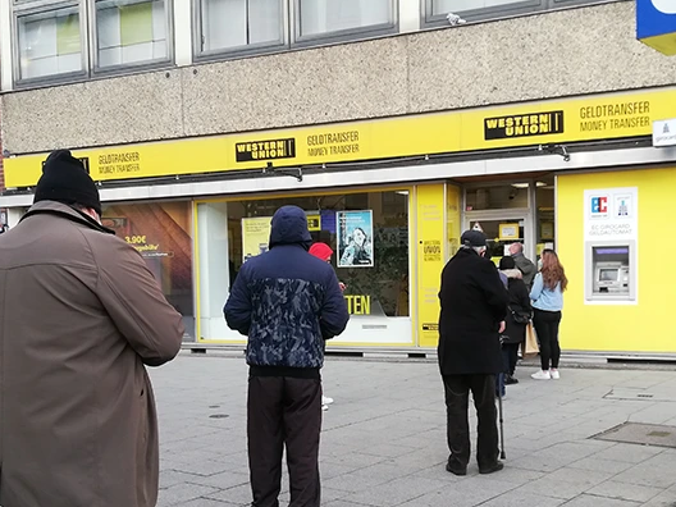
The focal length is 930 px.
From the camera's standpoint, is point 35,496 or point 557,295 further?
point 557,295

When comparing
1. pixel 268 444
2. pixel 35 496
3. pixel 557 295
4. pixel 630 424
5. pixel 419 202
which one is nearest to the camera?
pixel 35 496

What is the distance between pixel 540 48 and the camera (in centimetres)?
1287

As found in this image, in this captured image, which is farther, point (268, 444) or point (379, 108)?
point (379, 108)

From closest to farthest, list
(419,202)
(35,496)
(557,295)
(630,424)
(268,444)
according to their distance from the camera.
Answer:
(35,496)
(268,444)
(630,424)
(557,295)
(419,202)

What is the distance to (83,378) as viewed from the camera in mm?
2704

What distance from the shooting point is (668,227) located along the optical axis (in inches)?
480

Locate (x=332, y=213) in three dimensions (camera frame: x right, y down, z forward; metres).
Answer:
(-0.09, -0.64, 15.11)

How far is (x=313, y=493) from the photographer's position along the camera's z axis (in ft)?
17.4

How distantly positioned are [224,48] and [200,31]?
0.55 meters

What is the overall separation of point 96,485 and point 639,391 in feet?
29.0

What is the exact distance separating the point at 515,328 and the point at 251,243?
6210 mm

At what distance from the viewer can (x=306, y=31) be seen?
1496cm

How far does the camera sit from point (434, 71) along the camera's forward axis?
44.9ft

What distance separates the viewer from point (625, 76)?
1229cm

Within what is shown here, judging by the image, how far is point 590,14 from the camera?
12526 millimetres

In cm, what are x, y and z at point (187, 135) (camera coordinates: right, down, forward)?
(-252, -198, 1591)

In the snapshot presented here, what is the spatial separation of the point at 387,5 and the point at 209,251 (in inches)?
201

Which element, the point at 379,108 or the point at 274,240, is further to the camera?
the point at 379,108

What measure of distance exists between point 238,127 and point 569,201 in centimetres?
557

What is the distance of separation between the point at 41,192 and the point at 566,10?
11.0 m

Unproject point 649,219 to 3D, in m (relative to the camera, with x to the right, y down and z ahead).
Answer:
(4.14, -0.45, 12.35)

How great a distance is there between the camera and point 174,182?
1601cm
